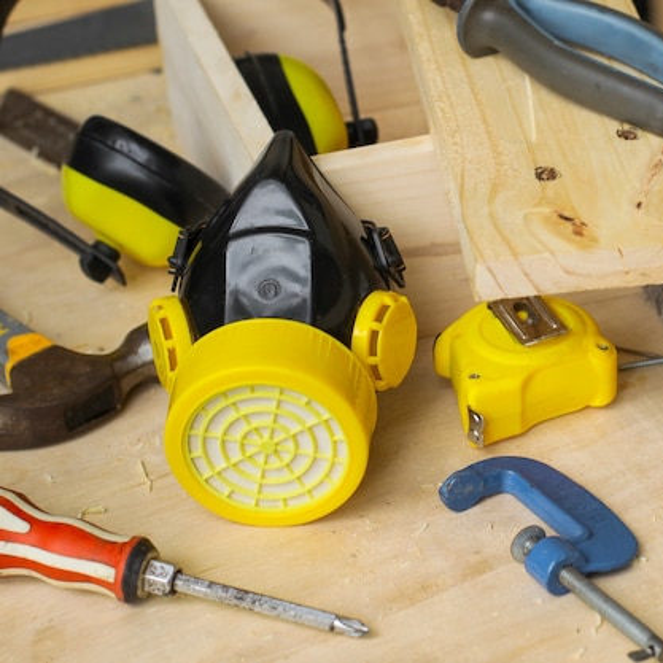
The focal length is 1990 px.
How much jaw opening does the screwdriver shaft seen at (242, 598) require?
7 mm.
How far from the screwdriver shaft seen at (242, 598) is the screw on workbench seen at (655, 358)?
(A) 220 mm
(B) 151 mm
A
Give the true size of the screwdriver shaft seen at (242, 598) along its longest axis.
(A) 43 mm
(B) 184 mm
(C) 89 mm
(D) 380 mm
C
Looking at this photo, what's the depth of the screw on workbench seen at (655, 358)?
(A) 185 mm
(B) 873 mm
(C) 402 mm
B
